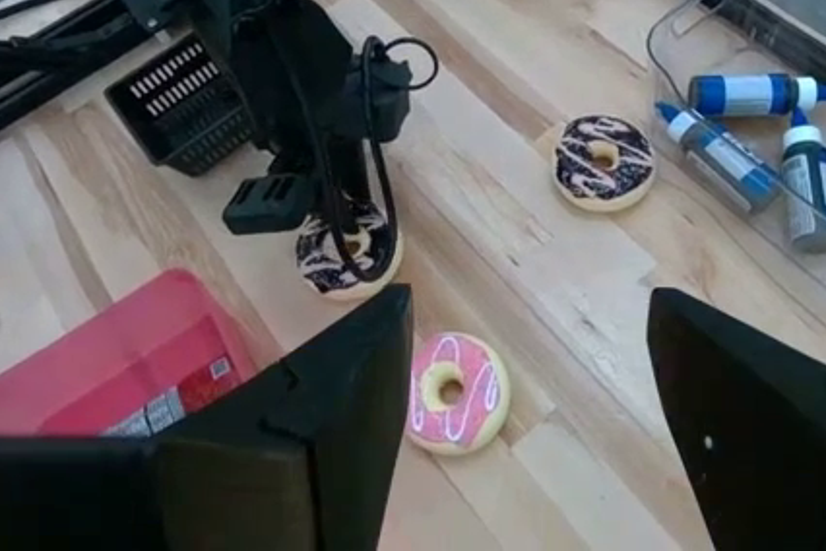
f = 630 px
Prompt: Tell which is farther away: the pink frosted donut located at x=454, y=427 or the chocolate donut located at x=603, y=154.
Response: the chocolate donut

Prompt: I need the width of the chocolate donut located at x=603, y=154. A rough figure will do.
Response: 8 centimetres

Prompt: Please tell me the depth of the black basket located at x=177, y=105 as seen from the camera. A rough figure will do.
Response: 60 centimetres

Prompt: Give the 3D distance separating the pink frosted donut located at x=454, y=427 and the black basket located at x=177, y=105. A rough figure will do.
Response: 41 centimetres

